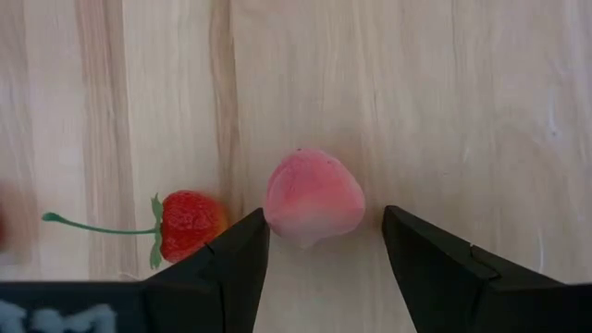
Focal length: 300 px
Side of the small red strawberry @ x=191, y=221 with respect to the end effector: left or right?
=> left
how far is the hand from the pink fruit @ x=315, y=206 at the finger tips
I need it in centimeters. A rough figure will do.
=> 2 centimeters
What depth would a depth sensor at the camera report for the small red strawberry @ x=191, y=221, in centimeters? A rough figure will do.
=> 11 centimeters
